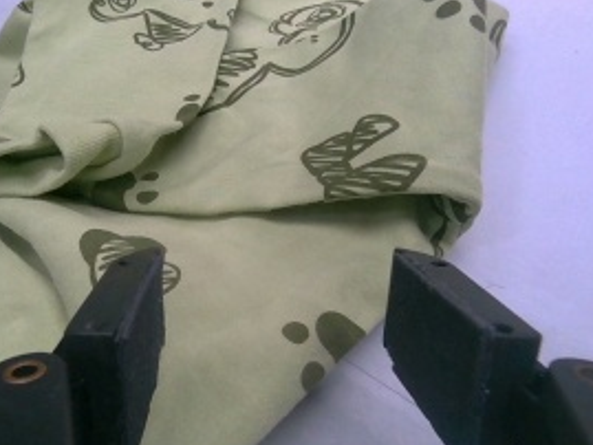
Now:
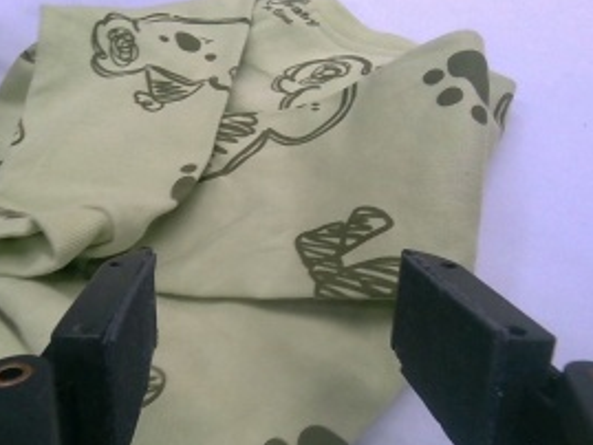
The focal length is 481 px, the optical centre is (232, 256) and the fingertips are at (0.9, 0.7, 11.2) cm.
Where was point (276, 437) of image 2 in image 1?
[294, 321]
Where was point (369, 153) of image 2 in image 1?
[370, 70]
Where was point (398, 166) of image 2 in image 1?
[400, 76]
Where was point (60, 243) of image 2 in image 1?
[69, 151]
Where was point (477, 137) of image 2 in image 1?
[477, 43]
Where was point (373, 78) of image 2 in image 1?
[370, 4]
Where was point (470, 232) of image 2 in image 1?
[474, 128]
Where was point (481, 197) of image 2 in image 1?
[483, 98]
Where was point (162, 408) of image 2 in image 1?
[178, 298]
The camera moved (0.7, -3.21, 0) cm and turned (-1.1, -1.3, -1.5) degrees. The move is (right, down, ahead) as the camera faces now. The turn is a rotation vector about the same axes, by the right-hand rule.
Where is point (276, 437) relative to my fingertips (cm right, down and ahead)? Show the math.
In image 1: (294, 321)
Lens distortion: small
Without the rotation = (294, 321) rotated by (1.1, 1.3, 1.5) degrees = (303, 314)
Disparity in y = 314 - 437 = -123 px
Pixels from centre = 314 - 256 = 58 px
Depth = (focal length · move down - pixels from centre · move ahead) / disparity = (481 · (-3.21) - 58 · 0) / (-123) = (-1544.01 - 0) / (-123) = -1544.01 / (-123) = 12.6 cm
Right of the camera = (x - centre x) · depth / focal length = (276 - 232) · 12.6 / 481 = 1.2 cm
Down from the camera = (y - centre y) · depth / focal length = (437 - 256) · 12.6 / 481 = 4.7 cm
From the fingertips = (right, down, depth) - fingertips = (1.2, 4.7, 12.6) - (0.9, 0.7, 11.2) = (0.3, 4.0, 1.4) cm
Between the fingers? no
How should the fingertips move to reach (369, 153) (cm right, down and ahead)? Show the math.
In image 1: (370, 70)
Lens distortion: small
Without the rotation = (370, 70) rotated by (1.1, 1.3, 1.5) degrees = (388, 62)
Disparity in y = 62 - 153 = -91 px
Pixels from centre = 62 - 256 = -194 px
Depth = (focal length · move down - pixels from centre · move ahead) / disparity = (481 · (-3.21) - (-194) · 0) / (-91) = (-1544.01 - 0) / (-91) = -1544.01 / (-91) = 17.0 cm
Right of the camera = (x - centre x) · depth / focal length = (369 - 232) · 17.0 / 481 = 4.8 cm
Down from the camera = (y - centre y) · depth / focal length = (153 - 256) · 17.0 / 481 = -3.6 cm
From the fingertips = (right, down, depth) - fingertips = (4.8, -3.6, 17.0) - (0.9, 0.7, 11.2) = (3.9, -4.3, 5.8) cm
Between the fingers? no
